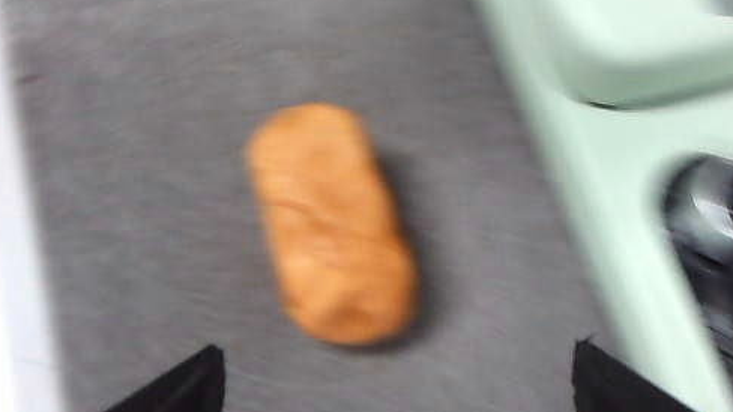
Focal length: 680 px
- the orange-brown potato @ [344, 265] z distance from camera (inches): 9.6
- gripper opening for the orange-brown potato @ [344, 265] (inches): 1.9
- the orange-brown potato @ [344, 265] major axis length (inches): 3.7
